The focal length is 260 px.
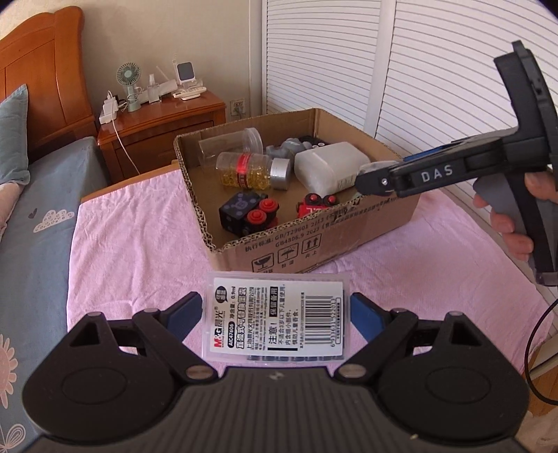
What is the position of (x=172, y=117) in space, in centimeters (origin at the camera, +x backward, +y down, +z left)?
(-77.7, -39.9, 35.5)

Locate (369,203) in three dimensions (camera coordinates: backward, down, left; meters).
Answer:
(-0.236, -0.030, -0.090)

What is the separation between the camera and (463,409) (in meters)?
0.037

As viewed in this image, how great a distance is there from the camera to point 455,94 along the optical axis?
16.00 inches

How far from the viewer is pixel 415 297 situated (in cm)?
24.3

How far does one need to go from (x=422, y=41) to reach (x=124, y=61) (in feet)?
3.719

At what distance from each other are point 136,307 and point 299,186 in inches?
9.83

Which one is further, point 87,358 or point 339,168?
point 339,168

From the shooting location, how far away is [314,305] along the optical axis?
141 mm

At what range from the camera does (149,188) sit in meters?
0.372

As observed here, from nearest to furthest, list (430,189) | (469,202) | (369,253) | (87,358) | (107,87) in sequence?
(87,358), (430,189), (369,253), (469,202), (107,87)

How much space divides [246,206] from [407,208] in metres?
0.190

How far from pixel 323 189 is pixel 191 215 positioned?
0.562ft

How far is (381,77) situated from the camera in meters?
0.567

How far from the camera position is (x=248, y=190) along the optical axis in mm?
339

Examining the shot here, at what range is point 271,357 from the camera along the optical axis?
5.04 inches

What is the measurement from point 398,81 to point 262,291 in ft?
2.161

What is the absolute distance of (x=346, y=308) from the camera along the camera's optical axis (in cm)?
14.0

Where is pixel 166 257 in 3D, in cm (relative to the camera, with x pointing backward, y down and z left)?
(-28.1, 2.7, 12.6)

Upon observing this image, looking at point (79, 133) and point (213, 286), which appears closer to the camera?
point (213, 286)

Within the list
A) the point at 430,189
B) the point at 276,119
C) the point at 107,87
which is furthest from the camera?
the point at 107,87

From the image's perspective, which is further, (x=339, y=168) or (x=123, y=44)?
(x=123, y=44)

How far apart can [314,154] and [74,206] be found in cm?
56.6
